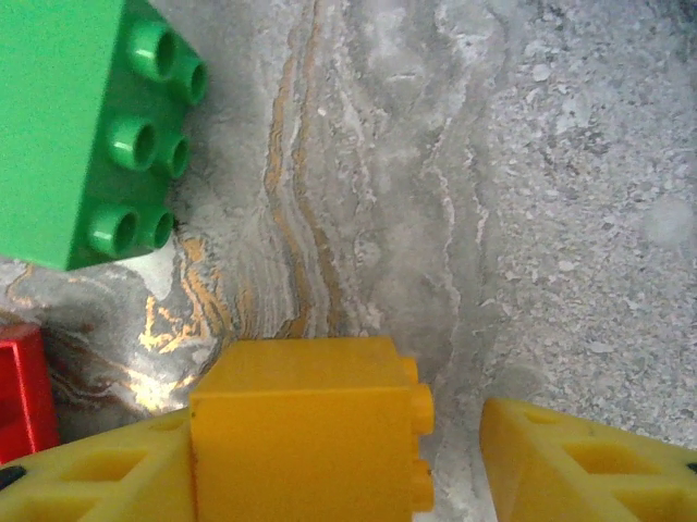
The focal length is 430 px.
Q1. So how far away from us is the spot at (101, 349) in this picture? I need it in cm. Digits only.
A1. 10.3

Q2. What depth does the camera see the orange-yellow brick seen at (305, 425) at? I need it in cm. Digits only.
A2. 7.2

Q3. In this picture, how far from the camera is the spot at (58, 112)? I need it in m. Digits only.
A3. 0.067

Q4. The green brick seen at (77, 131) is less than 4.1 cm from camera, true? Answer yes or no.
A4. No

